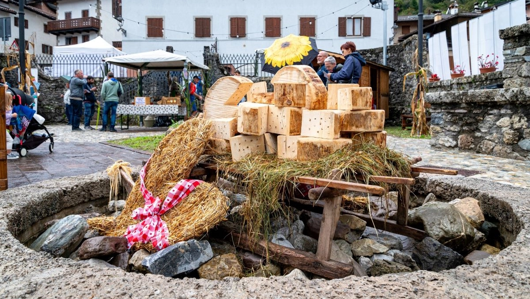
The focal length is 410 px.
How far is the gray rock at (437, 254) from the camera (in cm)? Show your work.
Opposite edges: (416, 243), (457, 266)
True size: about 33.1 cm
Size in the image = sqrt((457 - 416)^2 + (266 - 243)^2) = 47 px
Depth = focal length * true size / size in the image = 410 * 33.1 / 47 = 288.7 cm
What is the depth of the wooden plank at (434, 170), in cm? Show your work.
Opposite edges: (411, 169), (458, 172)
True size: about 32.2 cm
Size in the image = sqrt((458 - 411)^2 + (172 - 169)^2) = 47 px
Depth = focal length * true size / size in the image = 410 * 32.2 / 47 = 280.9 cm
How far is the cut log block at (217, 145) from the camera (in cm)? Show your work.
Opposite edges: (205, 147), (230, 151)
True size: about 21.2 cm
Size in the image = sqrt((230 - 205)^2 + (151 - 147)^2) = 25 px
Depth = focal length * true size / size in the image = 410 * 21.2 / 25 = 347.7 cm
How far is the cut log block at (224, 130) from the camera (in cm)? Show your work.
Opposite edges: (212, 127), (237, 127)
True size: about 20.1 cm
Size in the image = 237 - 212 = 25 px
Depth = focal length * true size / size in the image = 410 * 20.1 / 25 = 329.6 cm
